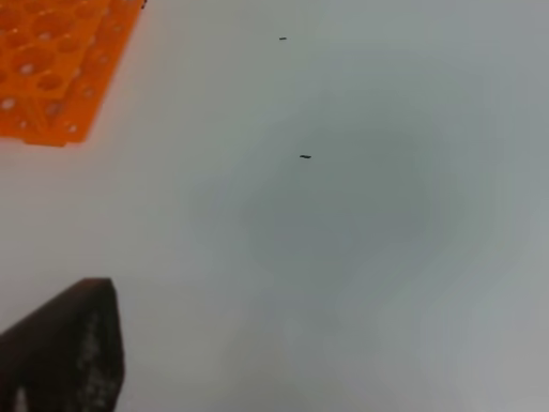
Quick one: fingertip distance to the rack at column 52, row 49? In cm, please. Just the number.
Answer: 36.7
